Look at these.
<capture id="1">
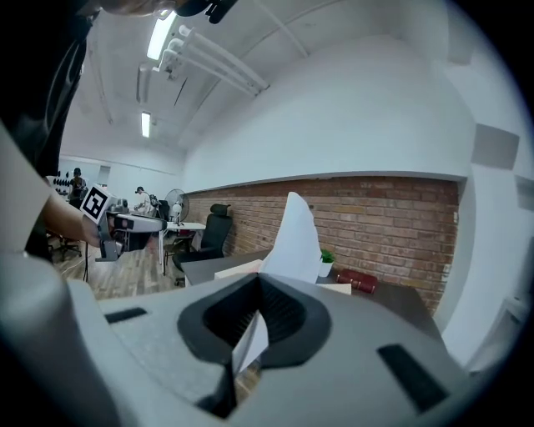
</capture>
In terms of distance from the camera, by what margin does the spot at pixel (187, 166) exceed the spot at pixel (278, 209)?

About 7ft

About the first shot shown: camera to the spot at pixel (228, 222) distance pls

About 5ft

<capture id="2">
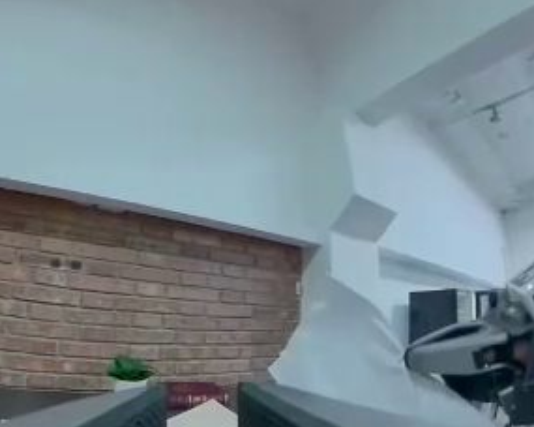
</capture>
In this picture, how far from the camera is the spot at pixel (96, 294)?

About 3ft

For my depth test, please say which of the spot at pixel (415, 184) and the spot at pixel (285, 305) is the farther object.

The spot at pixel (415, 184)

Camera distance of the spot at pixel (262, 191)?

About 4ft

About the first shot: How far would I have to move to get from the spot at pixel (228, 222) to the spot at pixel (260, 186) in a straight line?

About 2ft

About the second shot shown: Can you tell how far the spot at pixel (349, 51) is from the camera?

About 5ft

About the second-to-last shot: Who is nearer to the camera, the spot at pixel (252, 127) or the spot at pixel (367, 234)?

The spot at pixel (367, 234)

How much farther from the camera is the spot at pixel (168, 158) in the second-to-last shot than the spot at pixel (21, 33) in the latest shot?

9ft

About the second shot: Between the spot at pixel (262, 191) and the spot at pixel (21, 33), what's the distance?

About 4ft

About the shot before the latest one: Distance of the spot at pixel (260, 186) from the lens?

About 5ft

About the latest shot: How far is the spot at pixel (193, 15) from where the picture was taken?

About 4ft

